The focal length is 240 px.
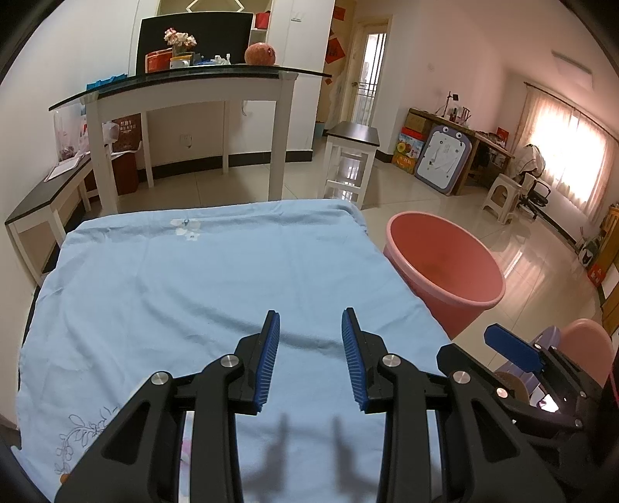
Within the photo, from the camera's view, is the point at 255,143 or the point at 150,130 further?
the point at 255,143

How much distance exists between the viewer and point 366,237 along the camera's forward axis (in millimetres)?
366

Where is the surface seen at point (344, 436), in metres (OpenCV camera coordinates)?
(0.027, 0.144, 0.146)

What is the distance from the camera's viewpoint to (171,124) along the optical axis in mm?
1339

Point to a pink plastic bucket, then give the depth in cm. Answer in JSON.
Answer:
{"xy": [445, 263], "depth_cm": 43.5}

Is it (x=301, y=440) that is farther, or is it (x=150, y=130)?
(x=150, y=130)

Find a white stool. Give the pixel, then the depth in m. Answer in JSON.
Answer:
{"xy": [353, 134], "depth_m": 1.376}

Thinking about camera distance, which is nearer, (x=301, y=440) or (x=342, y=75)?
(x=301, y=440)

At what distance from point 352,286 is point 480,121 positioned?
452.6 centimetres

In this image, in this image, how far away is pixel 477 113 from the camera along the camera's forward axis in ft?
8.852

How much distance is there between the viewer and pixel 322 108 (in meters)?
2.976

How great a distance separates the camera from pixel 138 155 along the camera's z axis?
50.16 inches

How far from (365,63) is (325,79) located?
0.631 metres

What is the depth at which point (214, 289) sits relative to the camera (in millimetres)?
252

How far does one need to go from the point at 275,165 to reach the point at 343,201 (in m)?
0.453

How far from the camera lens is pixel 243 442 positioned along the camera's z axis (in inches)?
5.29

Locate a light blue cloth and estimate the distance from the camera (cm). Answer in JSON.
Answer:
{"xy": [194, 279], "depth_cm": 25.9}

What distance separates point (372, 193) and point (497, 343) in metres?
1.780

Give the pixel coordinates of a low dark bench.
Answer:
(47, 201)

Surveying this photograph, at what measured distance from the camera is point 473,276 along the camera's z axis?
38.0 cm

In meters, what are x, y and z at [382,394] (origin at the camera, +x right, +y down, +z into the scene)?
(0.023, 0.044, 0.063)
